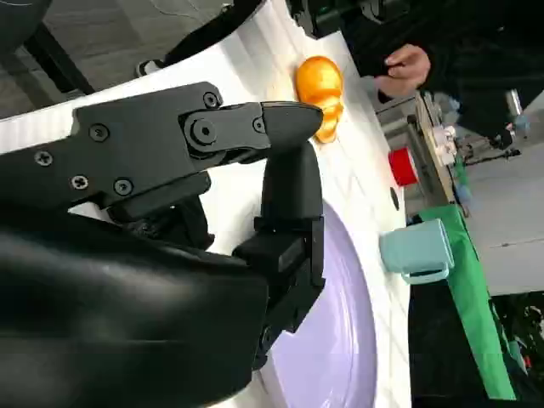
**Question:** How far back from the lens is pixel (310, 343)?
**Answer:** approx. 27.4 cm

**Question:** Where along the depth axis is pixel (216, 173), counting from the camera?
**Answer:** approx. 23.9 cm

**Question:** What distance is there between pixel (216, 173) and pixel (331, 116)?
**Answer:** approx. 21.2 cm

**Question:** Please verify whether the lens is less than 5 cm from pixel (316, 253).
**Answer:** no

